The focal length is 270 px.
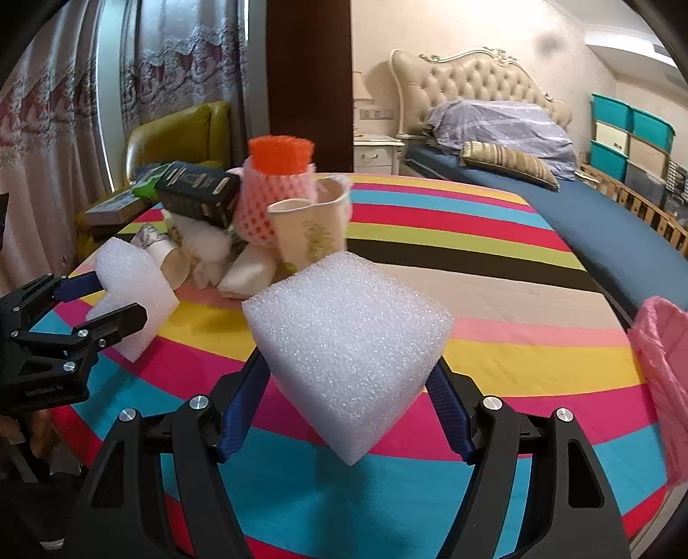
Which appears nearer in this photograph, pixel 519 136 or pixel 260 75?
pixel 260 75

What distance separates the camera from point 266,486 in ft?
0.330

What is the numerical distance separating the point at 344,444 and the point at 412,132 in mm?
2119

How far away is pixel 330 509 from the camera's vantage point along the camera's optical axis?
93 mm

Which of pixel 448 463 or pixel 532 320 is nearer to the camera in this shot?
pixel 448 463

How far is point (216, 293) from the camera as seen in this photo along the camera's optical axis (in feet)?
0.726

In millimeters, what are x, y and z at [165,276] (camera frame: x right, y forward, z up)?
(-170, 206, 8)

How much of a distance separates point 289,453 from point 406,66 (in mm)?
2144

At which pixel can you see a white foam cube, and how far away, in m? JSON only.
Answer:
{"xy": [348, 344], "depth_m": 0.084}

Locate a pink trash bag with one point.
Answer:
(661, 370)

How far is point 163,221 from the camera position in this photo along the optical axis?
15.30 inches

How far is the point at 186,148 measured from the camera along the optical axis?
126.0 centimetres

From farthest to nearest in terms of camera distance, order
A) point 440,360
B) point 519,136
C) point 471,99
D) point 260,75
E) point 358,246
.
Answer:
point 471,99
point 519,136
point 260,75
point 358,246
point 440,360

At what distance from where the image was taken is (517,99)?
153.9cm

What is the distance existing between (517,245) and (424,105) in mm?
1868

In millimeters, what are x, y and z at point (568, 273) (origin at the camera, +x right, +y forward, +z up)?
(268, 236, 13)

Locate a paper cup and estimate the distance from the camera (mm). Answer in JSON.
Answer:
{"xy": [309, 234], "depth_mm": 185}

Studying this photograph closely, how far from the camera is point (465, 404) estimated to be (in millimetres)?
72

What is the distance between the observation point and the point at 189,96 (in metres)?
1.304

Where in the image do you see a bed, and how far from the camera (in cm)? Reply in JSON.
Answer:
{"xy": [495, 129], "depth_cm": 131.0}

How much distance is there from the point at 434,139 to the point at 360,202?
1.549 metres
